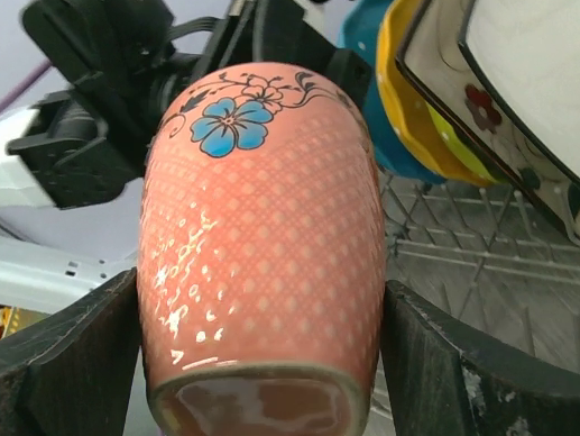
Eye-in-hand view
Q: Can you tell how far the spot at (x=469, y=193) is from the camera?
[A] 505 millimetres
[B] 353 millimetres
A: A
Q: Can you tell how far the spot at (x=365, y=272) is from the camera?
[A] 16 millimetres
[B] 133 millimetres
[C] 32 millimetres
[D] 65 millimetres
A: B
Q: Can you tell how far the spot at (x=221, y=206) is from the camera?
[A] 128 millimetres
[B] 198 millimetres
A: A
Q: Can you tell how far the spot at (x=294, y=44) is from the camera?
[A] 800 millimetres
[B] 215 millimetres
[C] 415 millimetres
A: B
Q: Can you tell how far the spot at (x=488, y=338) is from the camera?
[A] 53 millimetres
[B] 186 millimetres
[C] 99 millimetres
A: C
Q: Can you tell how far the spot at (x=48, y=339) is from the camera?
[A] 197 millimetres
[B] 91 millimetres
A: B
